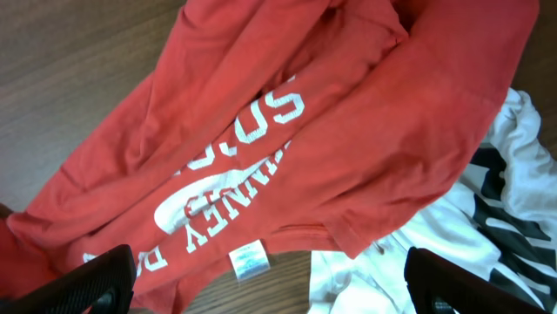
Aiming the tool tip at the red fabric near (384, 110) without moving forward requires nine centimetres right and one centimetre up.
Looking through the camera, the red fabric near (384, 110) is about twenty-four centimetres away.
